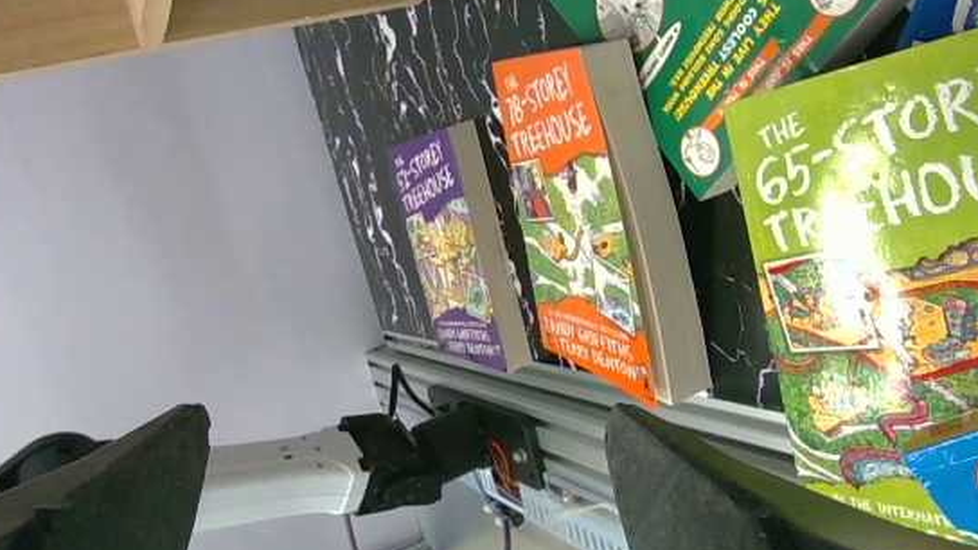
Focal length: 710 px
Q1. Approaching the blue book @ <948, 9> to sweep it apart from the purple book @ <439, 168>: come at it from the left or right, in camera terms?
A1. Left

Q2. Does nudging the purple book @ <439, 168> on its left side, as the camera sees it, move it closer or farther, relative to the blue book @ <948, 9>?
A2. Closer

